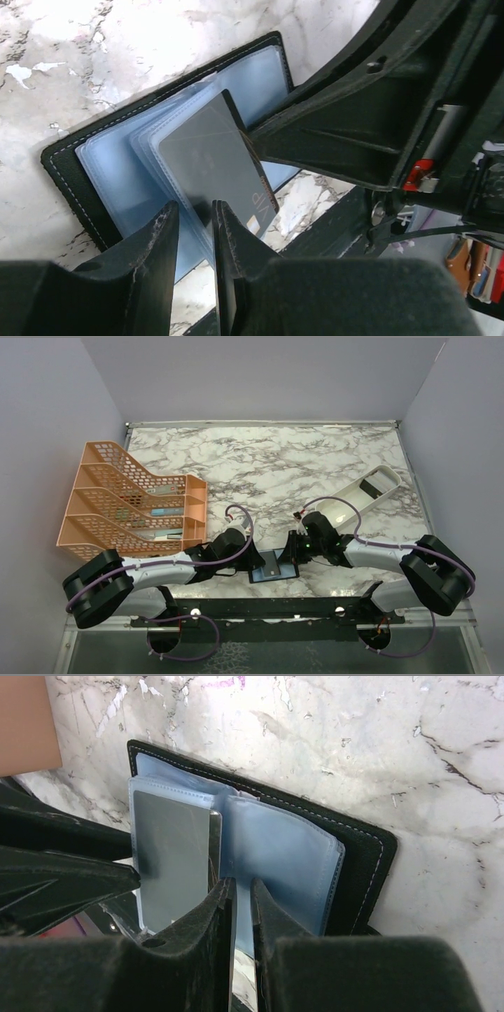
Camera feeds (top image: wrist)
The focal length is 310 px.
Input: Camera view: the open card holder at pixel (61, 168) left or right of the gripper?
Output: Left!
